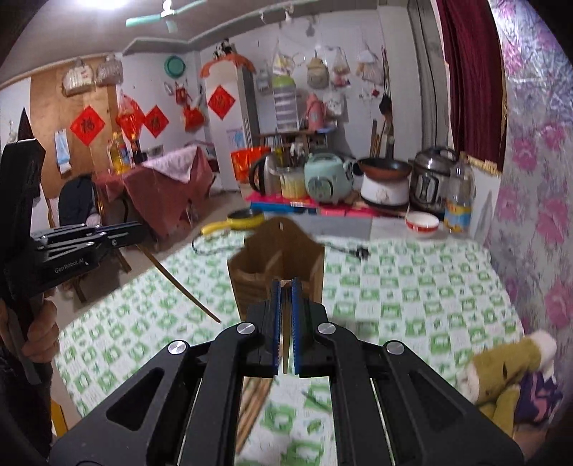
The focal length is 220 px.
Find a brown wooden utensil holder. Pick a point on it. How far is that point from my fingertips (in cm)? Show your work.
Where the fingertips would meet: pixel (288, 290), depth ≈ 12.9 cm
Brown wooden utensil holder: pixel (279, 258), depth ≈ 35.7 cm
Ahead = object depth − fingertip depth = 35.7 − 12.9 = 22.8 cm
Right of the fingertips ≈ -1.3 cm
Down from the fingertips ≈ 1.1 cm
Total distance = √(ahead² + right² + down²) = √(22.8² + (-1.3)² + 1.1²) = 22.9 cm
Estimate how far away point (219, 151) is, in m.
2.606
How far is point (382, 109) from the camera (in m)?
1.899
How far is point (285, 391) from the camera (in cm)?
25.2
